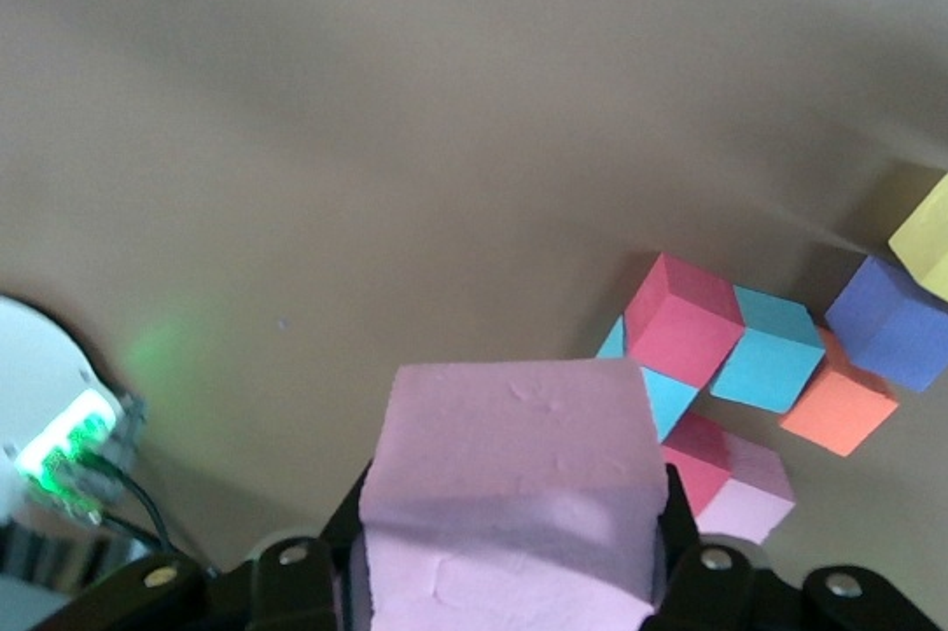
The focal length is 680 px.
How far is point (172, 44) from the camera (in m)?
0.446
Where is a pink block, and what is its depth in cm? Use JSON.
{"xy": [686, 322], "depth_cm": 45.4}
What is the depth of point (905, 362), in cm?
45.5
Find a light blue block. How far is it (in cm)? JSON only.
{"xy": [775, 357], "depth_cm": 46.4}
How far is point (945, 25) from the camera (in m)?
0.411
